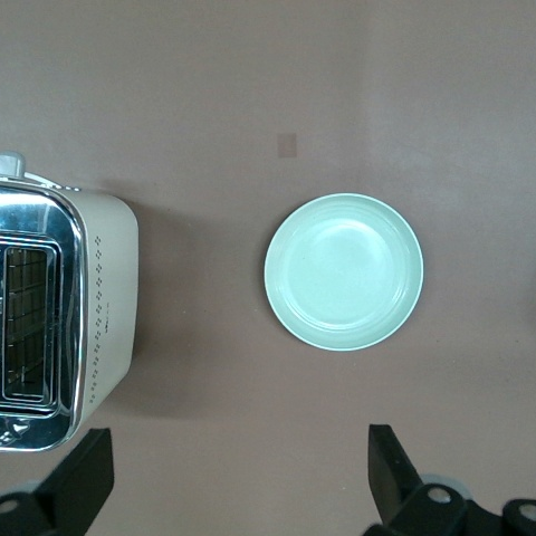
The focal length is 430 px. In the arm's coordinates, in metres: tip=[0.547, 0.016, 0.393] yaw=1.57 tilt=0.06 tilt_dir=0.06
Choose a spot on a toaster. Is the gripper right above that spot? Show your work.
Toaster: pixel (55, 245)
Where the gripper would land: (261, 274)
Offset right in the image ≈ -0.174 m
Offset up in the image ≈ 0.058 m
Image right, in the arm's axes = (cos(yaw), sin(yaw)) = (cos(1.57), sin(1.57)) = (0.001, 1.000)
Image up, in the arm's axes = (-sin(yaw), cos(yaw)) = (-1.000, 0.001)
Move = offset right × image right + offset up × image up = -0.174 × (0.001, 1.000) + 0.058 × (-1.000, 0.001) = (-0.058, -0.174) m
Target = tip + move = (0.547, 0.016) + (-0.058, -0.174) = (0.489, -0.158) m
Length of the move = √((-0.058)² + (-0.174)²) = 0.183 m
Lined up (within 0.02 m)? 0.183 ≥ 0.02, so no
